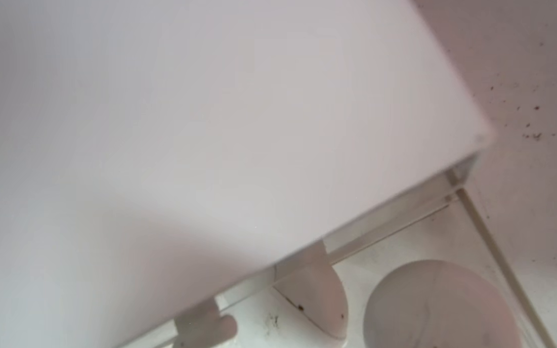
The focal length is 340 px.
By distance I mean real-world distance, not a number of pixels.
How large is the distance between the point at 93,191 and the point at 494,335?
118 mm

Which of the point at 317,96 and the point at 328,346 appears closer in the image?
the point at 317,96

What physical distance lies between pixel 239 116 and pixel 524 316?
0.17 meters

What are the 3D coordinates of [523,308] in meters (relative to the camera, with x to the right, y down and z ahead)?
(0.116, 0.060, 0.154)

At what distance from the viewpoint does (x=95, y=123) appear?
0.08 m

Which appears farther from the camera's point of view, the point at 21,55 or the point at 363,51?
the point at 21,55

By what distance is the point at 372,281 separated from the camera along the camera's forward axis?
7.33 inches

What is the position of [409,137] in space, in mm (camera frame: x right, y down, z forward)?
(19, -5, 50)

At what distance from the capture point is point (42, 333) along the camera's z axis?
8.2cm

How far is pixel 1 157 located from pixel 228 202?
0.08m

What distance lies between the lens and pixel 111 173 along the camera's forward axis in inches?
3.05

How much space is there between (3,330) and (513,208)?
0.661 feet

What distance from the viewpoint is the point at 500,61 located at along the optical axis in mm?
172

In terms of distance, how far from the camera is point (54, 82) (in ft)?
0.30

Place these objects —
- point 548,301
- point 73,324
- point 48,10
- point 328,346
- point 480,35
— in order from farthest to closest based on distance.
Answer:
1. point 480,35
2. point 548,301
3. point 328,346
4. point 48,10
5. point 73,324

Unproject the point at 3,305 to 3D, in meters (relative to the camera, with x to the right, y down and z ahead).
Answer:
(-0.073, 0.033, 0.091)

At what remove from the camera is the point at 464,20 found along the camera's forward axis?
18.2 centimetres

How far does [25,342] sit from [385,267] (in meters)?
0.16

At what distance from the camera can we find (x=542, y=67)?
0.16m

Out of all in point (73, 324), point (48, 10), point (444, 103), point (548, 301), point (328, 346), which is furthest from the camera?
point (548, 301)

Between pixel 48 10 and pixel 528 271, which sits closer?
pixel 48 10

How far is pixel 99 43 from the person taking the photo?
0.281 ft
